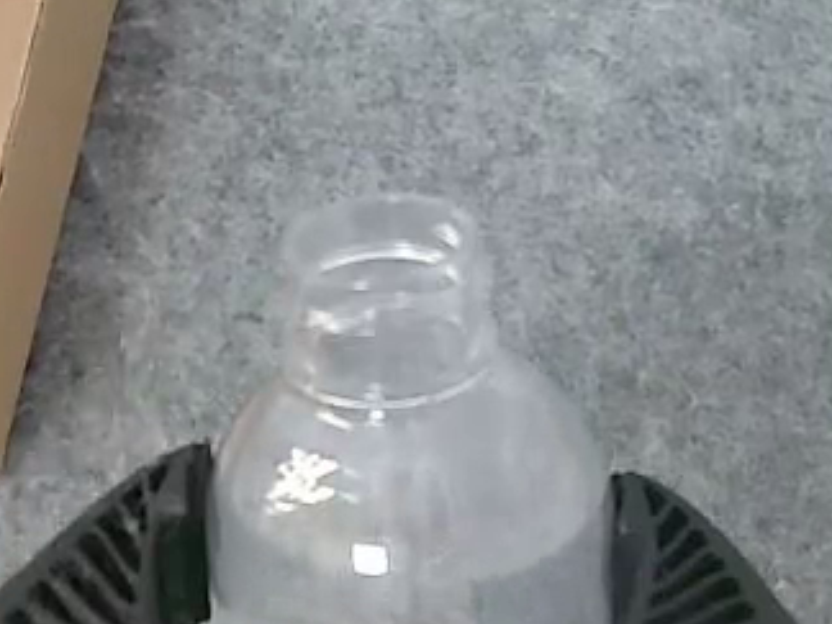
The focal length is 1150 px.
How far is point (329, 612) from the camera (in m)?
0.132
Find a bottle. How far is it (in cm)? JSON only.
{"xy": [412, 530], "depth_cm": 13.2}
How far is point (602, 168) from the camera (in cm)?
29.9
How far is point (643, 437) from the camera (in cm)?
27.6
